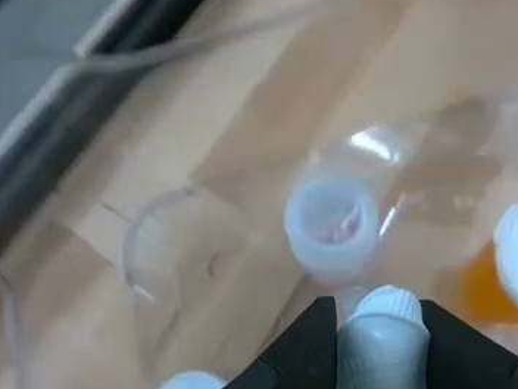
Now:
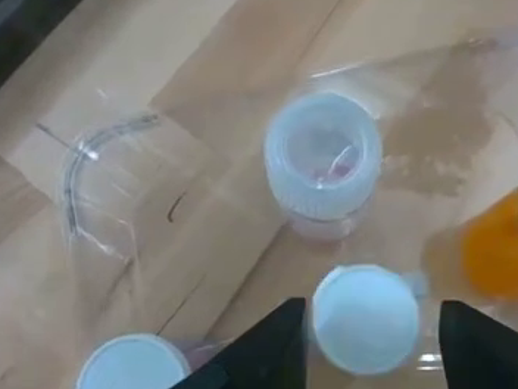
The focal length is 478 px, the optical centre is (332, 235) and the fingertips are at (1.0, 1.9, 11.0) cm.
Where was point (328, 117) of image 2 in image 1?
[334, 190]
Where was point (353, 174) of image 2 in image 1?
[358, 233]
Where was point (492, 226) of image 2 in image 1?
[483, 263]
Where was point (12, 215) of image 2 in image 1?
[81, 277]
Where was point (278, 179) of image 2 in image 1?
[296, 241]
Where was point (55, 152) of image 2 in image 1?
[113, 223]
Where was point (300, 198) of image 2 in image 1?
[314, 256]
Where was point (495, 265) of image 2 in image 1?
[489, 296]
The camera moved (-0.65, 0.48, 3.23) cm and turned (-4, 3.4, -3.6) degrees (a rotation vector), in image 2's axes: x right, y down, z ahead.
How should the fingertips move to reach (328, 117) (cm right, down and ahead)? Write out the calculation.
Same point in image 1: (334, 190)
Lens distortion: small
Without the rotation = (334, 190) rotated by (4, -3.4, 3.6) degrees = (309, 155)
Disparity in y = 155 - 117 = 38 px
Pixels from centre = 155 - 235 = -80 px
Depth = (focal length * move down - pixels from centre * move ahead) / disparity = (478 * 0.48 - (-80) * 3.23) / 38 = (229.44 - (-258.4)) / 38 = 487.84 / 38 = 12.8 cm
Right of the camera = (x - centre x) * depth / focal length = (328 - 332) * 12.8 / 478 = -0.1 cm
Down from the camera = (y - centre y) * depth / focal length = (117 - 235) * 12.8 / 478 = -3.2 cm
Offset = (right, down, depth) - fingertips = (-0.1, -3.2, 12.8) - (1.0, 1.9, 11.0) = (-1.1, -5.1, 1.8) cm
Between the fingers? no
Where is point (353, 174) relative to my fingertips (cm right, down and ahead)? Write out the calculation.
Same point in image 1: (358, 233)
Lens distortion: small
Without the rotation = (358, 233) rotated by (4, -3.4, 3.6) degrees = (331, 200)
Disparity in y = 200 - 174 = 26 px
Pixels from centre = 200 - 235 = -35 px
Depth = (focal length * move down - pixels from centre * move ahead) / disparity = (478 * 0.48 - (-35) * 3.23) / 26 = (229.44 - (-113.05)) / 26 = 342.49 / 26 = 13.2 cm
Right of the camera = (x - centre x) * depth / focal length = (353 - 332) * 13.2 / 478 = 0.6 cm
Down from the camera = (y - centre y) * depth / focal length = (174 - 235) * 13.2 / 478 = -1.7 cm
Offset = (right, down, depth) - fingertips = (0.6, -1.7, 13.2) - (1.0, 1.9, 11.0) = (-0.4, -3.6, 2.2) cm
Between the fingers? no
